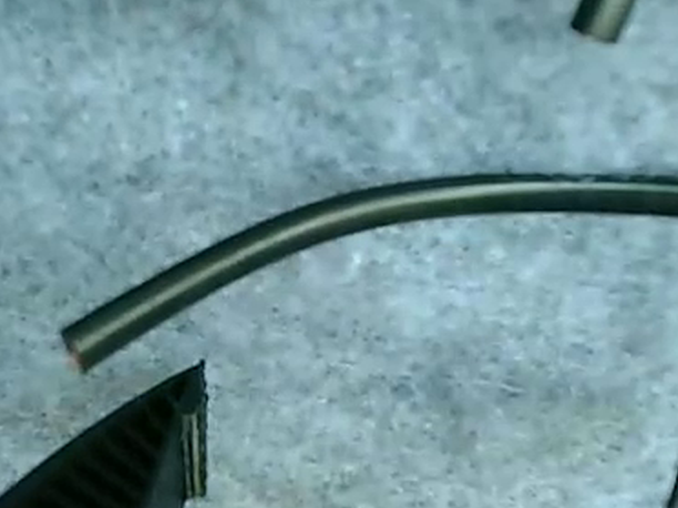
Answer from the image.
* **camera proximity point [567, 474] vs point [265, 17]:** Point [265, 17].
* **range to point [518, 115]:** 9.8 centimeters.
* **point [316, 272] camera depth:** 11.2 centimeters.
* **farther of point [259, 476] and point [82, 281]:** Point [259, 476].
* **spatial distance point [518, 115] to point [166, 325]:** 5.6 centimeters.
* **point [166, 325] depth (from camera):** 11.8 centimeters.
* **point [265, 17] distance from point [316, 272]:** 3.6 centimeters.
